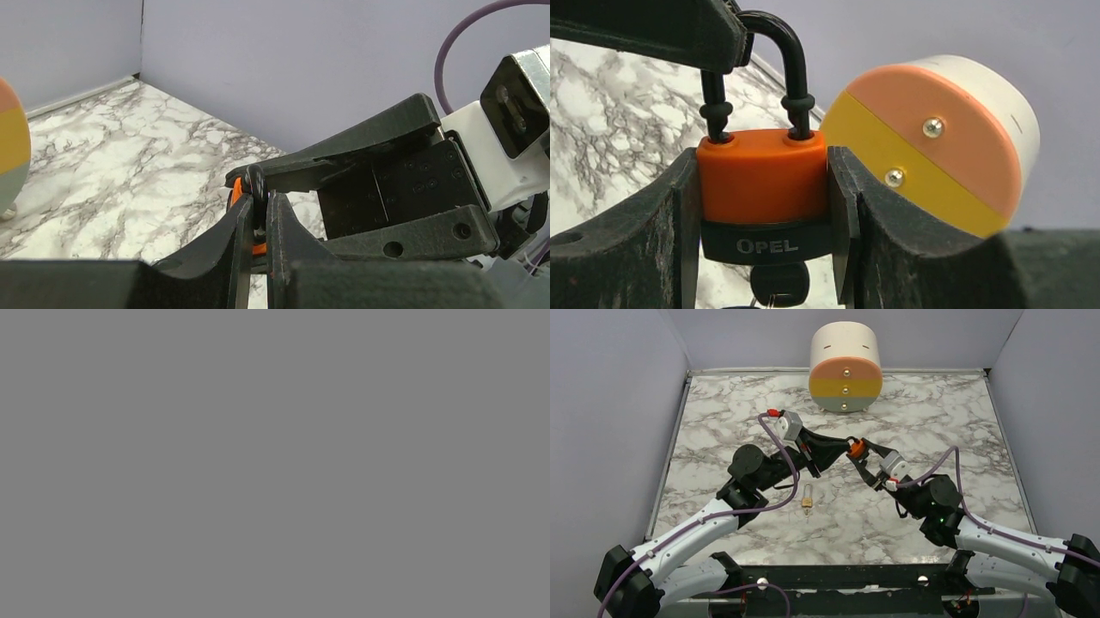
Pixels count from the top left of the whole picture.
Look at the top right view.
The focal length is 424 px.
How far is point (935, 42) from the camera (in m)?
0.652
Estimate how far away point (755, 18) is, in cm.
12.7
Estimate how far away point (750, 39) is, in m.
0.132
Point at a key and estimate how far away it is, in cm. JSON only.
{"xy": [780, 280], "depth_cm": 14.5}
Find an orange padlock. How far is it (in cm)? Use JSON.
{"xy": [762, 176], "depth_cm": 13.1}
